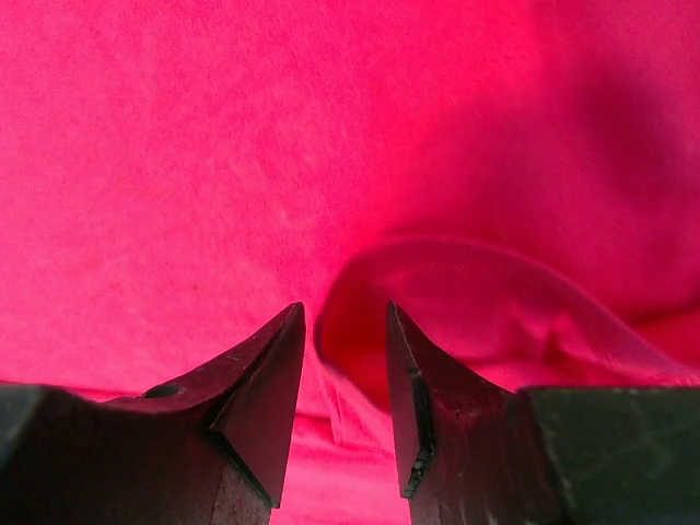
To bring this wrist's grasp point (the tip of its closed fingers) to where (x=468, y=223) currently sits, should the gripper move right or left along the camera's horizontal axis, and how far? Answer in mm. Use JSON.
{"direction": "right", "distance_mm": 42}

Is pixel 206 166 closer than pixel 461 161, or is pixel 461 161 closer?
pixel 461 161

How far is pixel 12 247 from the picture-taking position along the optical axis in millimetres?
204

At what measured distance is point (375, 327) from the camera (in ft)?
0.56

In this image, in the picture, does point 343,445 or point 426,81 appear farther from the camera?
point 343,445

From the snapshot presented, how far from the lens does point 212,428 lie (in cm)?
6.1

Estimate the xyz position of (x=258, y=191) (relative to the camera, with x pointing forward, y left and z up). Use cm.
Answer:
(15.9, 3.7, 2.5)

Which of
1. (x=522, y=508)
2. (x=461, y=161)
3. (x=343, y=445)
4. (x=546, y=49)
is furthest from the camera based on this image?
(x=343, y=445)

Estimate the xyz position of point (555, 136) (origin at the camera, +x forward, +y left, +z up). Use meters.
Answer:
(0.126, -0.058, 0.036)

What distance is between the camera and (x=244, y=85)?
0.14 m

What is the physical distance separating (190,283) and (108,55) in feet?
0.30

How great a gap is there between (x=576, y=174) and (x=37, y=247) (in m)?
0.23

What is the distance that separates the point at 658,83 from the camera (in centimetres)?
11.3

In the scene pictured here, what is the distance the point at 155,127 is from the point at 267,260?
0.06 m

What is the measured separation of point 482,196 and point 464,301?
3.9 cm

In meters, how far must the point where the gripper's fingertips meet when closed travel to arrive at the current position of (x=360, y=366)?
0.04

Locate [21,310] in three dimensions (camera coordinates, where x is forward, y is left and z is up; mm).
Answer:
(226, 179, -26)

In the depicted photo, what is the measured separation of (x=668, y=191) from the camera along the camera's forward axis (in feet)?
0.41

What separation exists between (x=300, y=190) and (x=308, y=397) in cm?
10.4

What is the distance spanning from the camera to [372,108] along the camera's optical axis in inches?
5.30

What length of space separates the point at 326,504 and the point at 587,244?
19.4 centimetres

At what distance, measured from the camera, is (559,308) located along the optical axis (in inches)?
5.70

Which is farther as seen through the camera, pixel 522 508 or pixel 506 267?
pixel 506 267

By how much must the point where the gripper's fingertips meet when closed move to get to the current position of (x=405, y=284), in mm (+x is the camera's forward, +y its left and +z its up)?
(11, -22, 9)

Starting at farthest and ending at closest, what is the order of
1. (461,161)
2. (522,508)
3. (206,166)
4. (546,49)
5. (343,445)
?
(343,445), (206,166), (461,161), (546,49), (522,508)

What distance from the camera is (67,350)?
234 millimetres

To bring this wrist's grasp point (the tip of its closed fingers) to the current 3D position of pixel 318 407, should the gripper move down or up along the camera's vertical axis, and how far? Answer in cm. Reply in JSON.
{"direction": "down", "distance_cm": 5.2}
